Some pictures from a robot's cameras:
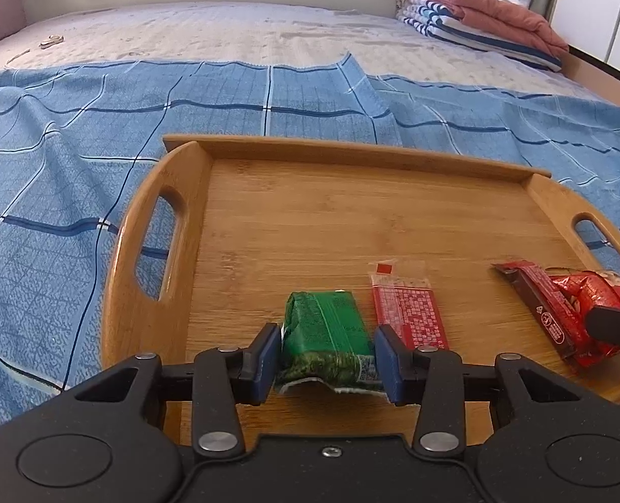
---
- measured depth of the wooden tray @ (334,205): 10.4 inches
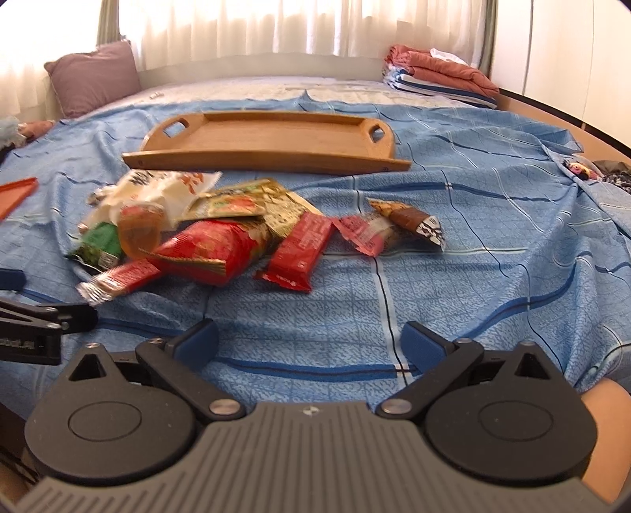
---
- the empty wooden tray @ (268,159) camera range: 13.1 inches
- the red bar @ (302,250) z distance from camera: 7.6 inches
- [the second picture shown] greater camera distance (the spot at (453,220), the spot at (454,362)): The spot at (453,220)
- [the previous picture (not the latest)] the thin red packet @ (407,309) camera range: 7.5 inches
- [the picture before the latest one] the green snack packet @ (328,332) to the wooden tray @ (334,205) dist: 5.2 inches
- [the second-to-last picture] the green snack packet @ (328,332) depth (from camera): 5.9 inches
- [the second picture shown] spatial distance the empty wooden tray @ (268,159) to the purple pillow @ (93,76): 60.1 inches
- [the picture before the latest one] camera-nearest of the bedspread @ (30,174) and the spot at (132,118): The bedspread @ (30,174)
